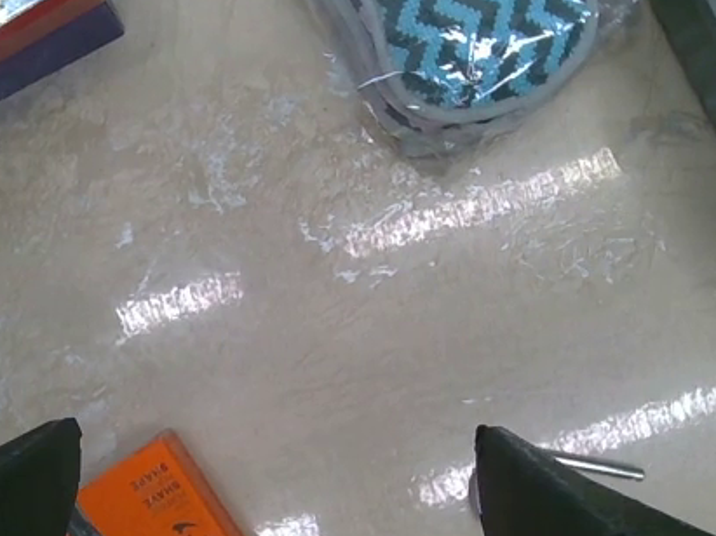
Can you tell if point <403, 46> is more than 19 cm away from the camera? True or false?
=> true
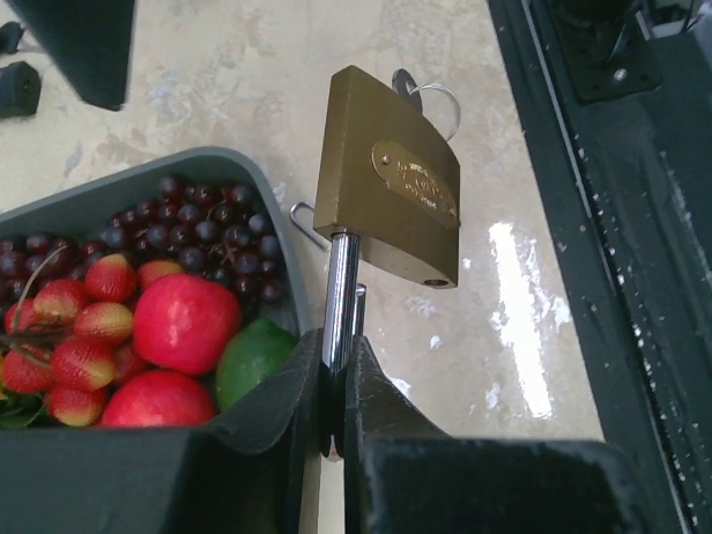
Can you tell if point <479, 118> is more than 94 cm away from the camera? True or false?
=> false
